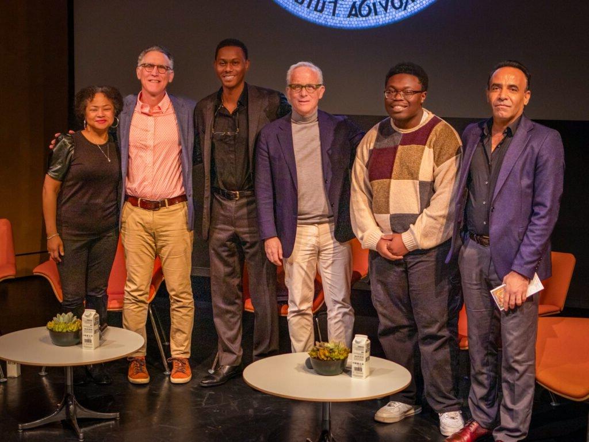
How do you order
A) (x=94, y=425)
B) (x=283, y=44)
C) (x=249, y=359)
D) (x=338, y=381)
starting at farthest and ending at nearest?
(x=283, y=44) > (x=249, y=359) > (x=94, y=425) > (x=338, y=381)

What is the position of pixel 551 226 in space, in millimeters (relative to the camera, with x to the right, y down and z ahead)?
(1166, 24, 3379)

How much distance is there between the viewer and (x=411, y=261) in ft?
12.5

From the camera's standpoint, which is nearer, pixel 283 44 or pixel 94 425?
pixel 94 425

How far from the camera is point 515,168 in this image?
3.42 metres

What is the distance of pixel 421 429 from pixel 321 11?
3.36 metres

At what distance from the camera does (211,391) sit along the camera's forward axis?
4422 millimetres

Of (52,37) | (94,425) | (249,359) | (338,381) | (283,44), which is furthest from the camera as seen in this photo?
(52,37)

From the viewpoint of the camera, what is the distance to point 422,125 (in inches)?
150

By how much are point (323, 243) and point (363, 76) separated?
2.03 metres

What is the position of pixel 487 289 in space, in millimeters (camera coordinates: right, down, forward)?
(933, 331, 3596)

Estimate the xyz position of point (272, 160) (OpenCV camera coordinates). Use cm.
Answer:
(-12, -34, 419)

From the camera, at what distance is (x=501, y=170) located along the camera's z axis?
3.44m

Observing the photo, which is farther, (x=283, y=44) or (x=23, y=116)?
(x=23, y=116)

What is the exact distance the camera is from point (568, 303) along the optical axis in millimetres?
5547

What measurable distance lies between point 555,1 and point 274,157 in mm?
2506

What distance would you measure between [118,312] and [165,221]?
246cm

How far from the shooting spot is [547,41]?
5.25 meters

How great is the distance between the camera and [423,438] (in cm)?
377

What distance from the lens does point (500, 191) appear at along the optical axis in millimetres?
3453

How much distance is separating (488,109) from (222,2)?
2385 mm

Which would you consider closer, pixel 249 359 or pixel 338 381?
pixel 338 381

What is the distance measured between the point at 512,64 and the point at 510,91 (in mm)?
130
